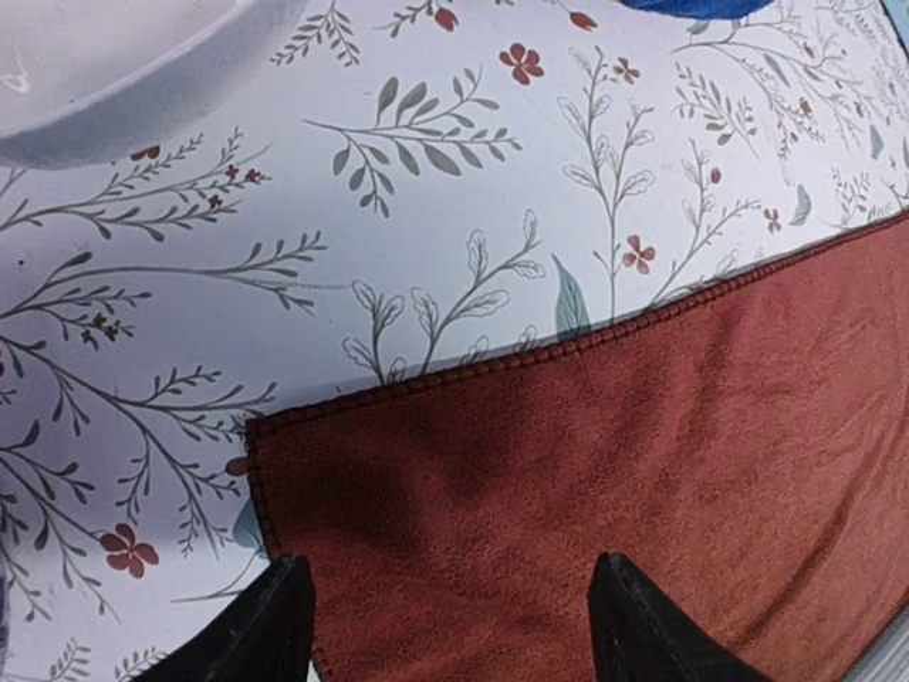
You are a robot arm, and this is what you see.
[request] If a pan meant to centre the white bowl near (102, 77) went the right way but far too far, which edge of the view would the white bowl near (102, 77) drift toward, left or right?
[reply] right
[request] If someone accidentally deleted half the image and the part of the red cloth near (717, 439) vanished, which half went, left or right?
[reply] right
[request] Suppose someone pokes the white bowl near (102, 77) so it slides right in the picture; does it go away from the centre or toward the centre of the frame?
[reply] toward the centre
